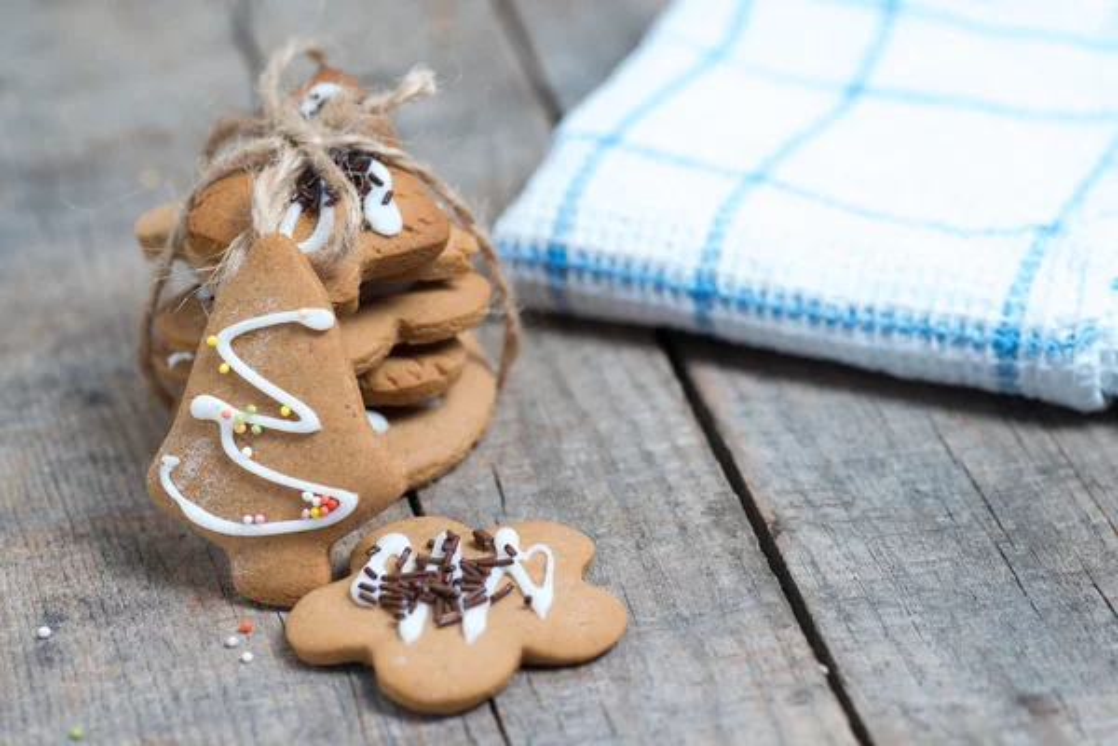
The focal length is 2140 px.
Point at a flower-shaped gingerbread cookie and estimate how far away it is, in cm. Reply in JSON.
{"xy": [459, 610], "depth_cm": 42.8}
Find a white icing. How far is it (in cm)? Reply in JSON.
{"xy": [274, 424], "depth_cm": 43.7}
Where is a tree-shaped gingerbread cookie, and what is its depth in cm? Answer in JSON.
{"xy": [274, 433], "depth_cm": 43.9}
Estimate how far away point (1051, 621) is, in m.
0.439
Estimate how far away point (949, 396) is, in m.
0.514
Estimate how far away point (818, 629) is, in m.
0.440
